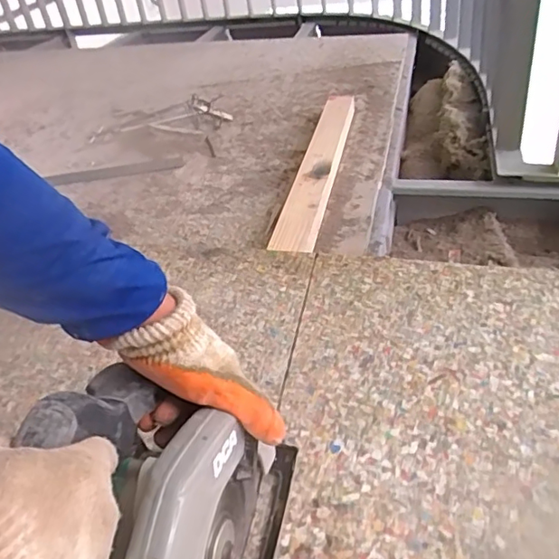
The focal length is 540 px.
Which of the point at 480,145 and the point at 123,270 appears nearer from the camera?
the point at 123,270

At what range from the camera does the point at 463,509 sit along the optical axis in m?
0.486

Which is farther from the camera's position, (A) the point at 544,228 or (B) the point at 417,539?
(A) the point at 544,228

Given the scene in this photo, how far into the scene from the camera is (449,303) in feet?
2.198

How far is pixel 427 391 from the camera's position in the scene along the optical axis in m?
0.580

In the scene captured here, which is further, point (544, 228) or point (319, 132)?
point (319, 132)

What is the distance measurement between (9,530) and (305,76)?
135.3 cm

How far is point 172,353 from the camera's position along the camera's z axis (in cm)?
39.0

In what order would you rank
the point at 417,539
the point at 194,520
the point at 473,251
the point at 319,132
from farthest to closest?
the point at 319,132
the point at 473,251
the point at 417,539
the point at 194,520

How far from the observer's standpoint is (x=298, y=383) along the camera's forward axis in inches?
23.62

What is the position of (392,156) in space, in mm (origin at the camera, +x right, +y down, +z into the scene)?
(231, -253, 1093)

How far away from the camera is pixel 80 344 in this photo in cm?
67.1

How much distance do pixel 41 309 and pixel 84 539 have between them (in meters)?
0.142

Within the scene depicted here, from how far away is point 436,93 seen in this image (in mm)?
1426

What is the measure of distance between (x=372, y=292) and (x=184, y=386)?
356mm

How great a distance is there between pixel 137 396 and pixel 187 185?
70.3cm

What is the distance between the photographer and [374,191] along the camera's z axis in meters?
0.977

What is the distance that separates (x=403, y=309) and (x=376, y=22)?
1.365 metres

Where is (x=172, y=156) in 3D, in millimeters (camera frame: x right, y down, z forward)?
(-231, -268, 1149)

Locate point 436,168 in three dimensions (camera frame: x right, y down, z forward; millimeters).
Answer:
(351, -249, 1192)

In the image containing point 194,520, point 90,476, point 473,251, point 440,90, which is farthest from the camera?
point 440,90

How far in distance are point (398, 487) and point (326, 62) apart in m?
1.289

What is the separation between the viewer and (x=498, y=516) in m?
0.482
